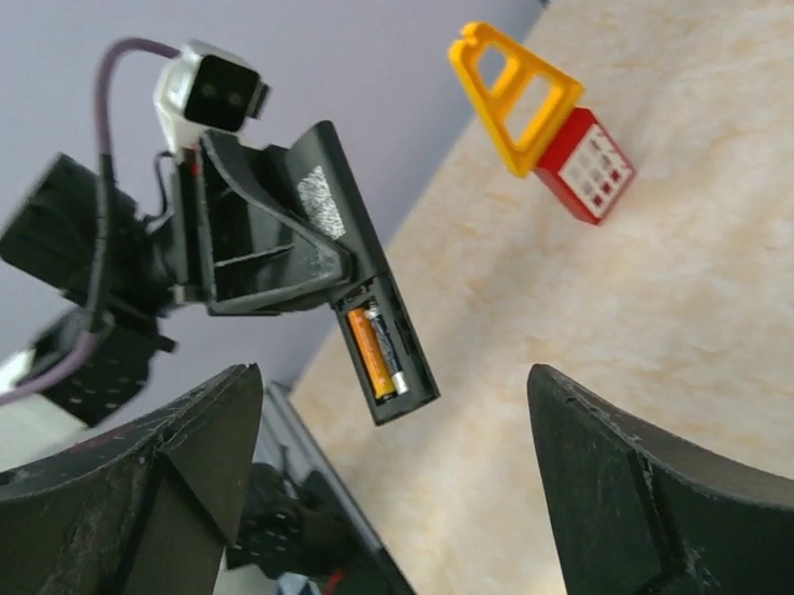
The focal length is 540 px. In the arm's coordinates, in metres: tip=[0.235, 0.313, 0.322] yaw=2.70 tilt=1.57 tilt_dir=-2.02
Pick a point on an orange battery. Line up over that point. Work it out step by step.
Orange battery: pixel (372, 360)
Where the gripper would land: (729, 578)
Offset right in the picture: about -0.058 m
Offset up in the picture: about 0.058 m
Picture right, in the arm's axes = (cos(yaw), sin(yaw)) = (cos(2.70), sin(2.70)) = (-0.904, 0.427)
Picture up, in the arm's axes = (-sin(yaw), cos(yaw)) = (-0.427, -0.904)
Move = offset right * picture right + offset up * picture up = -0.058 * (-0.904, 0.427) + 0.058 * (-0.427, -0.904) = (0.028, -0.077) m
Target = tip + move = (0.235, 0.313) + (0.028, -0.077) = (0.263, 0.236) m
Distance to move = sqrt(0.028^2 + (-0.077)^2) = 0.082 m
Lined up already (within 0.02 m)? 0.082 >= 0.02, so no
